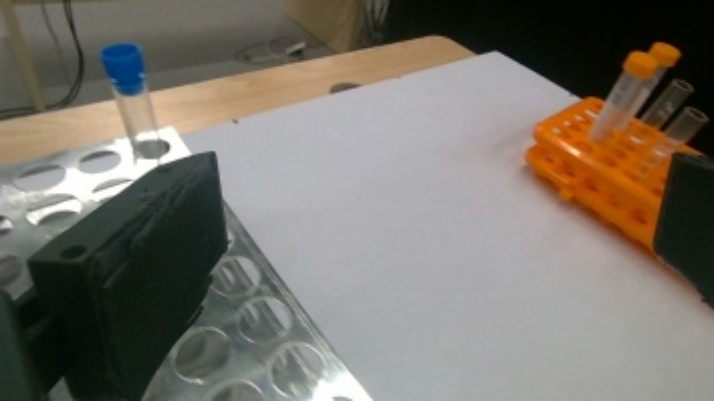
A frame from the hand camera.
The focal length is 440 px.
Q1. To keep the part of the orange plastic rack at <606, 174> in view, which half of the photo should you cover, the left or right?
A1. left

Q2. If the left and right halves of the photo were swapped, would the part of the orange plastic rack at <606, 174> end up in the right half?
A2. no

